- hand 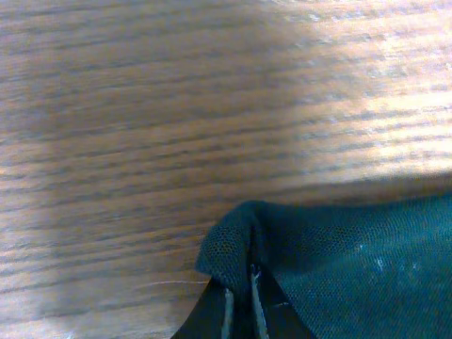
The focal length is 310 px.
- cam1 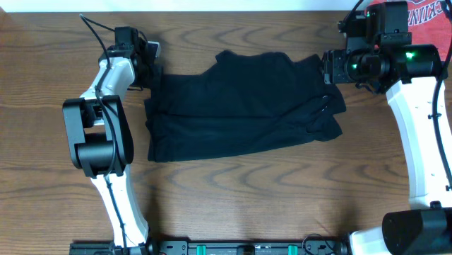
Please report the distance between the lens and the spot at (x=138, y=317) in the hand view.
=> 10.0 centimetres
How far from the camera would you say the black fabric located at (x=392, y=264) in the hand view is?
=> 9.8 centimetres
